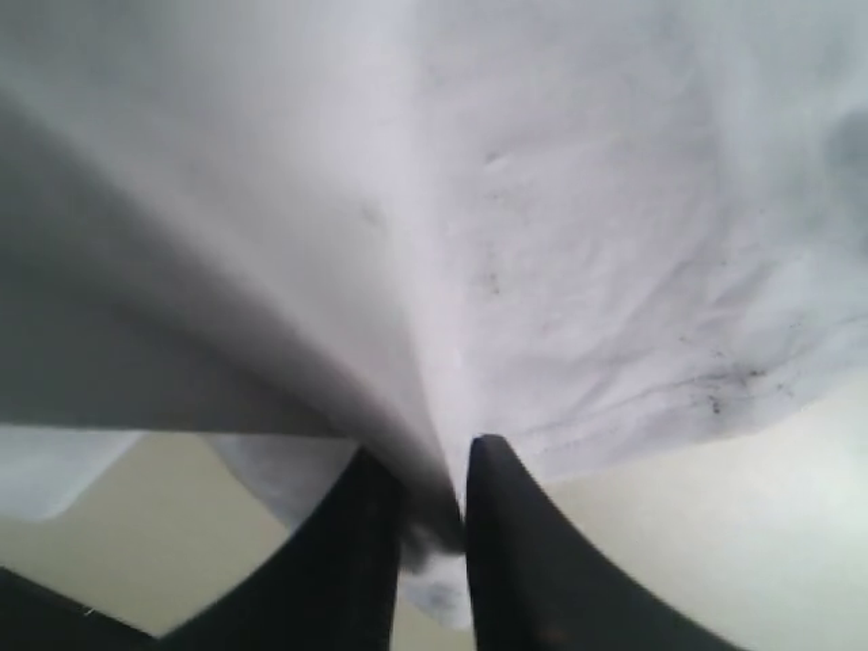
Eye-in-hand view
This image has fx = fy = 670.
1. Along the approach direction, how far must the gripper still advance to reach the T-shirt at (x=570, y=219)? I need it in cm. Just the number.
2.4
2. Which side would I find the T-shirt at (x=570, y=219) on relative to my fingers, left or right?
right
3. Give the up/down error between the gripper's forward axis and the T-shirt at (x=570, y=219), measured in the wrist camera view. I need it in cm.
4.2 up
